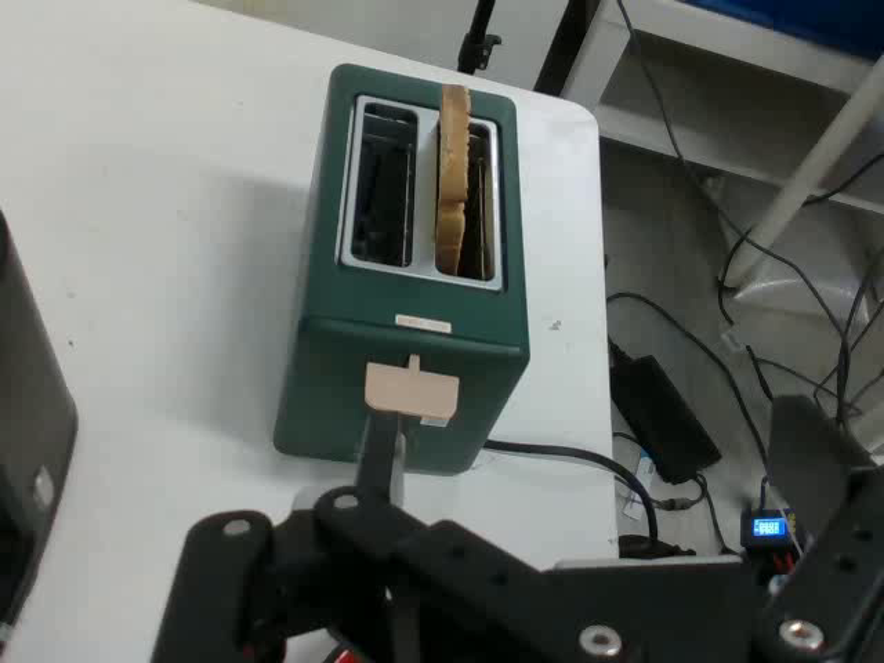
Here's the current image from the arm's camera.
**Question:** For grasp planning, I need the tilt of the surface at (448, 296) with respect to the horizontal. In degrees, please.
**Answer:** 1

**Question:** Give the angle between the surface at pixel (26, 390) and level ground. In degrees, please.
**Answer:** 87

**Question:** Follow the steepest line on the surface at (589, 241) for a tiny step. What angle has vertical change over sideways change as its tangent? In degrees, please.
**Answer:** 0

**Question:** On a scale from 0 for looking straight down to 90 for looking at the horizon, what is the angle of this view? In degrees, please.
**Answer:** 38

